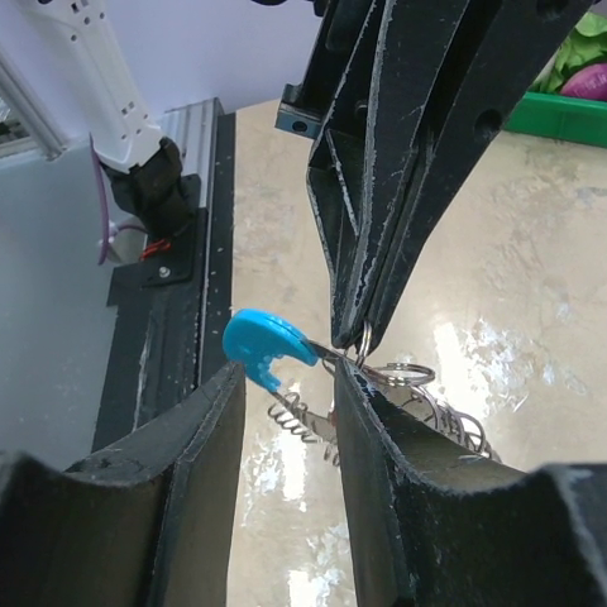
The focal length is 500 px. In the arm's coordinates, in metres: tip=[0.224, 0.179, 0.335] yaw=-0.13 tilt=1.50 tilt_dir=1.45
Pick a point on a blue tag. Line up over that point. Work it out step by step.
Blue tag: pixel (258, 338)
Going straight down, the gripper lands at: (384, 556)
Offset right in the image ≈ -0.015 m
Offset up in the image ≈ 0.025 m
Image right, in the arm's axes = (cos(yaw), sin(yaw)) = (cos(-0.13), sin(-0.13)) = (0.992, -0.130)
Image up, in the arm's axes = (-sin(yaw), cos(yaw)) = (0.130, 0.992)
Move = offset right × image right + offset up × image up = -0.015 × (0.992, -0.130) + 0.025 × (0.130, 0.992) = (-0.012, 0.027) m
New position = tip + move = (0.224, 0.179) + (-0.012, 0.027) = (0.212, 0.206) m
Distance to move = √((-0.012)² + 0.027²) = 0.030 m
Lined up before the move (within 0.02 m)? 0.030 ≥ 0.02, so no
